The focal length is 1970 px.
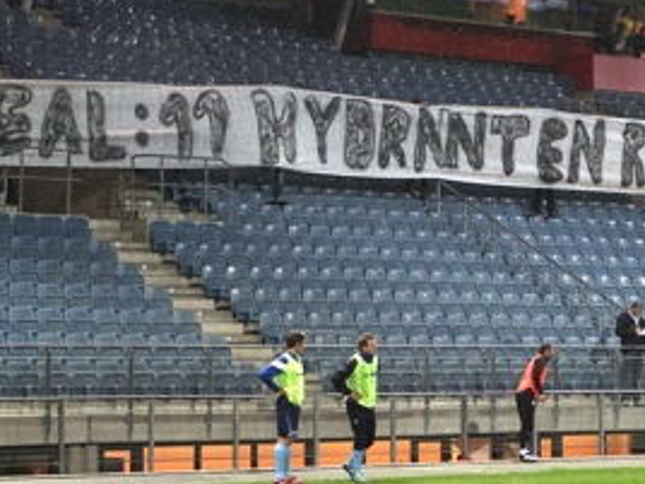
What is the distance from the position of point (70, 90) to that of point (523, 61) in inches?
625

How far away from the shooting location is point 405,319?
31735mm

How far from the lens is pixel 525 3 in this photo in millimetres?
46419

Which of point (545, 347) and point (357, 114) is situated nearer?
point (545, 347)

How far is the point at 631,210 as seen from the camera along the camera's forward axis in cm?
4150

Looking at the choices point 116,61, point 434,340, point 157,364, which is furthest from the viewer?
point 116,61

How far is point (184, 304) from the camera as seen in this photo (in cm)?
3106

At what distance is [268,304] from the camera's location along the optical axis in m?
31.0

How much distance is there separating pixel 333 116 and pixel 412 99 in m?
5.22

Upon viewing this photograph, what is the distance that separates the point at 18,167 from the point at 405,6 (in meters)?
13.8

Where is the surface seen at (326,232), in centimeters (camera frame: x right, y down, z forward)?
(6, -17, 3485)

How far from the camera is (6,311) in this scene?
27262 mm

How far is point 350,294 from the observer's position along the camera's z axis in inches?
1262

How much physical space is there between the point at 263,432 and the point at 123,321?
301cm

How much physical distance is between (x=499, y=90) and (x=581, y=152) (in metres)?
4.16

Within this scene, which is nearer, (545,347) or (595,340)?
(545,347)

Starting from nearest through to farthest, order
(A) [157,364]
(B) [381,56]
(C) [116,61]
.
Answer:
(A) [157,364]
(C) [116,61]
(B) [381,56]

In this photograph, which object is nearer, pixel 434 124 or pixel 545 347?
pixel 545 347

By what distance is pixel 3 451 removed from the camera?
2487 cm

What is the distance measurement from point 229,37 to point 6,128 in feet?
29.8

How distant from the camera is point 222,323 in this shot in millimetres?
30598

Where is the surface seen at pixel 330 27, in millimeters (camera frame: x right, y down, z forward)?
(187, -4725, 43522)

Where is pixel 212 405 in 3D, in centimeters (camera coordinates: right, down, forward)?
(-147, 220, 2641)
